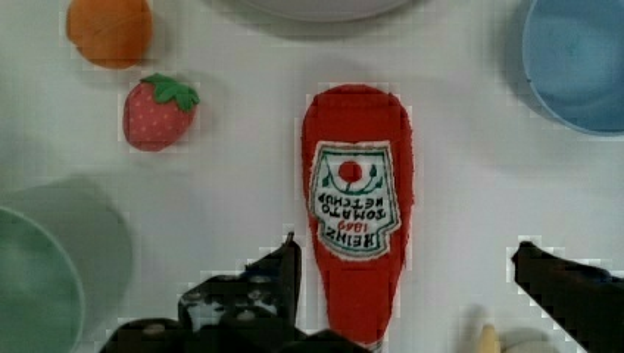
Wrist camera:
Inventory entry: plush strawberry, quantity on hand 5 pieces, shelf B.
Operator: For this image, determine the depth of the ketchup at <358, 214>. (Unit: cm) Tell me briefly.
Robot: 29.4 cm from the camera.
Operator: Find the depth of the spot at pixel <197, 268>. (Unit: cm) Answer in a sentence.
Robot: I'd say 31.6 cm.
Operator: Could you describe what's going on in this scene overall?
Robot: Several objects are spread out on a pale surface, seen from a wrist or hand-held gripper camera. A red Heinz tomato ketchup item that looks like fabric lies in the middle, with a strawberry and an orange round item at the upper left. A pale green cup or bowl and a blue one sit at the sides, and dark gripper fingers reach in from the bottom.
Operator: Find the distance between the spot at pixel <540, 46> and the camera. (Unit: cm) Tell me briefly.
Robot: 33.0 cm, roughly.
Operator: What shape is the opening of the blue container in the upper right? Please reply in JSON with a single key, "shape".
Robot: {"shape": "round"}
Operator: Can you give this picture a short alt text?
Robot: Toy-like food and containers on a pale surface
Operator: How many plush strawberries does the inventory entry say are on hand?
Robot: The entry lists 5 pieces on hand.
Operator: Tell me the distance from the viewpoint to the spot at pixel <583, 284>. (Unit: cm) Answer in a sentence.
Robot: I'd estimate 13.0 cm.
